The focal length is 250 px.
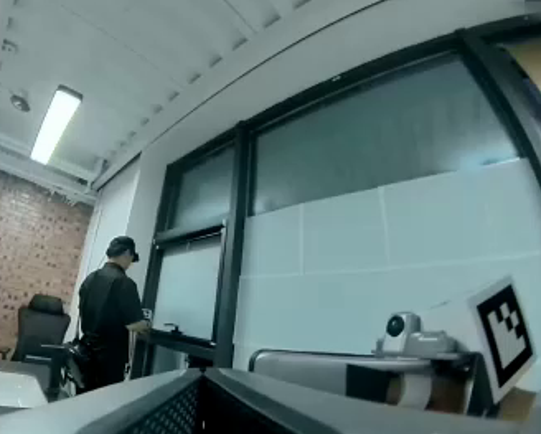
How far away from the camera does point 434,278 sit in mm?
1027

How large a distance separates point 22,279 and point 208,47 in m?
3.005

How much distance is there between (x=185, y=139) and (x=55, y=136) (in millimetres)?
1170

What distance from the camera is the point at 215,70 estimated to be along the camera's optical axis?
1790 millimetres

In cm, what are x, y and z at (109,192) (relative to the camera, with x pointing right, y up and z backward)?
(-190.6, 35.4, -261.6)

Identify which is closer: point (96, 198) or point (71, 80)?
point (71, 80)

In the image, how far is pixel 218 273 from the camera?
1.522 meters

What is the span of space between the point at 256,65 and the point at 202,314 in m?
1.728

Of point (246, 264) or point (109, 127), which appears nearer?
point (246, 264)

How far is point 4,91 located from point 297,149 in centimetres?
277.4

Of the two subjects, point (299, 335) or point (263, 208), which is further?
point (263, 208)

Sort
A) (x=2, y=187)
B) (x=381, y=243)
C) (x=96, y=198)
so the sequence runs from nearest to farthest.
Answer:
1. (x=381, y=243)
2. (x=2, y=187)
3. (x=96, y=198)

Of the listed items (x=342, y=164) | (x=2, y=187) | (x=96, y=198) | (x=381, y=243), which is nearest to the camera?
(x=381, y=243)

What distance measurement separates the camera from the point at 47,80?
154.5cm

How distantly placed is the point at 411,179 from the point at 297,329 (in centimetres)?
95.1

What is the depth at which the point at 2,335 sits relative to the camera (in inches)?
58.59

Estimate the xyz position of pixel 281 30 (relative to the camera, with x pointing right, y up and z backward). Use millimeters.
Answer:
(123, 1226, -1517)

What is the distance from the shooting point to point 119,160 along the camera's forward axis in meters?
2.446

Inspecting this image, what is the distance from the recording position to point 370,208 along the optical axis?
51.10 inches

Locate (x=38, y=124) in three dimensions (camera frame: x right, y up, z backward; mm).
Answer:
(-2427, 1138, -1954)

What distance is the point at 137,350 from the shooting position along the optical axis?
175.5 cm

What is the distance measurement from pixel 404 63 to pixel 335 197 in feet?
3.304

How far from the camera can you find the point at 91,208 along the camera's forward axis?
2.805 meters
